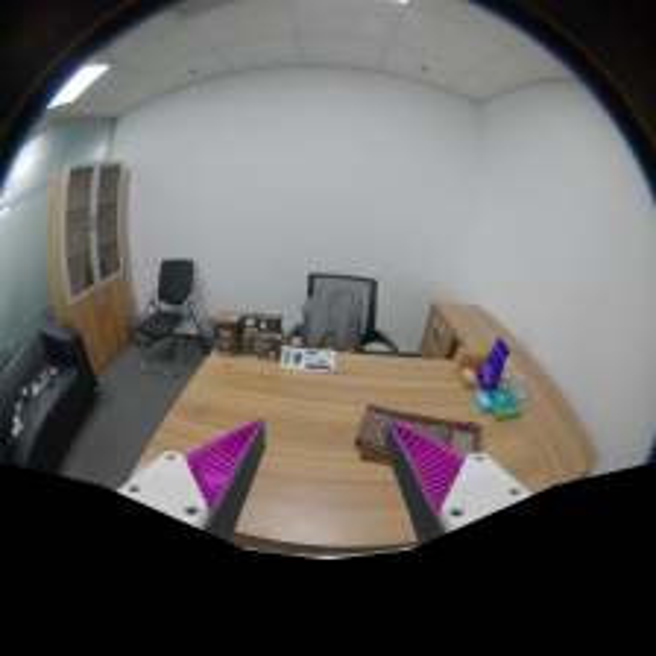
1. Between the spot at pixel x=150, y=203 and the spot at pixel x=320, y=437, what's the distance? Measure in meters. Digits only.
2.27
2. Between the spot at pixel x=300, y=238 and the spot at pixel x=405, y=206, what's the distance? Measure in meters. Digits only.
0.83
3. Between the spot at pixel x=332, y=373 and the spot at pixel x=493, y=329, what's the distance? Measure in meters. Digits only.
1.13
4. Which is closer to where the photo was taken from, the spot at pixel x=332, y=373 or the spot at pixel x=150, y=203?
spot at pixel x=332, y=373
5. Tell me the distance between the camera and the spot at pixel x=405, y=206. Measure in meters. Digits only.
1.71
